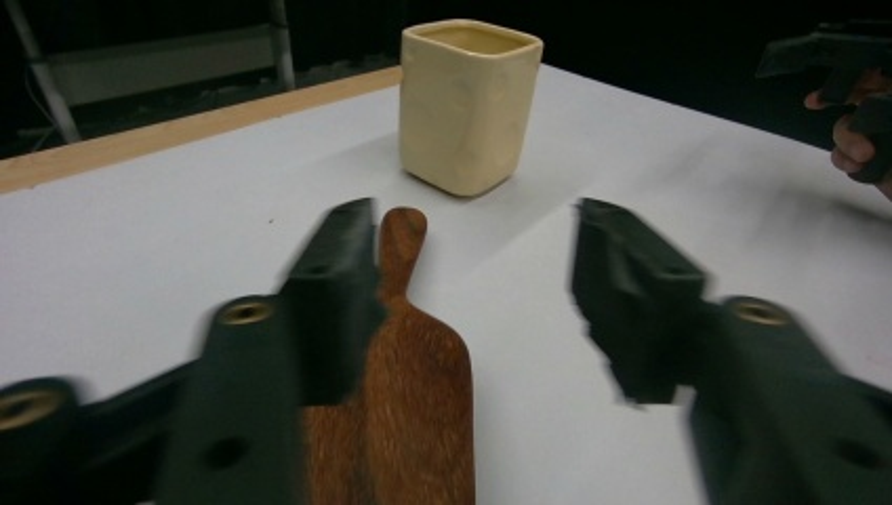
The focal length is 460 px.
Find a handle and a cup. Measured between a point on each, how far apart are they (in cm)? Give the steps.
Handle: pixel (404, 224), depth ≈ 28.4 cm
Cup: pixel (470, 59), depth ≈ 28.7 cm
Gap in the image plane ≈ 11.2 cm
Depth gap = 28.7 - 28.4 = 0.3 cm
Distance = √(gap in the image plane² + depth gap²) = √(11.2² + 0.3²) = 11.2 cm
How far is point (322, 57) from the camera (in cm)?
234.3
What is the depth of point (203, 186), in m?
0.341
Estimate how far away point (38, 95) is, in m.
1.285
